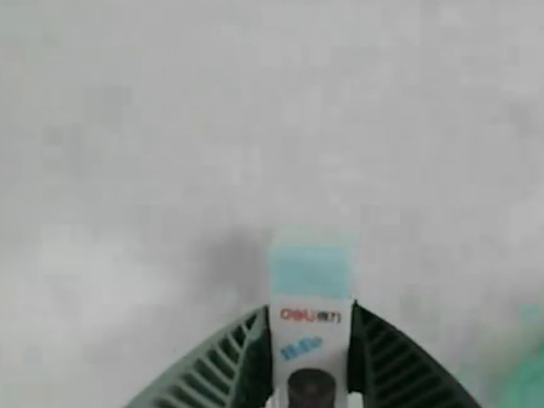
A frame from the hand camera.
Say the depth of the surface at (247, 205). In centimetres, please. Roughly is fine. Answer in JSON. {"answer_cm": 17}
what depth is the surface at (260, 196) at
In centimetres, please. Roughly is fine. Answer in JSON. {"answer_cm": 17}
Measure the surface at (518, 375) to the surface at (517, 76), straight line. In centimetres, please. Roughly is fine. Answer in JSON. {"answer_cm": 10}
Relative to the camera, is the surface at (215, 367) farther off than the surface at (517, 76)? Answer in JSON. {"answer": false}
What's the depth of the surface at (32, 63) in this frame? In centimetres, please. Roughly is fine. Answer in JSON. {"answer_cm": 16}
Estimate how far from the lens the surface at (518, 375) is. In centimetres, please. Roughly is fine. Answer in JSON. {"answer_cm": 18}
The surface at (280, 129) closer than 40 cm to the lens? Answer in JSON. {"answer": true}
